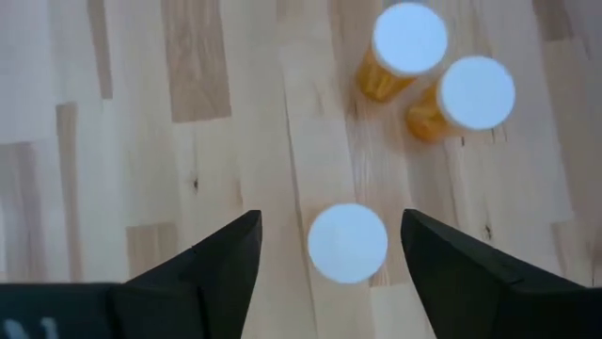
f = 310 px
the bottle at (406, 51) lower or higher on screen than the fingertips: Higher.
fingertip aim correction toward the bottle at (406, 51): Right by 50 mm, up by 59 mm.
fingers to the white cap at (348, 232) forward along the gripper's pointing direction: 54 mm.
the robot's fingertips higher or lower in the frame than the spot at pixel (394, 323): Higher.
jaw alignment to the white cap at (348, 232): Right by 14 mm, down by 36 mm.
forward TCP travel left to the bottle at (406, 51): 101 mm.
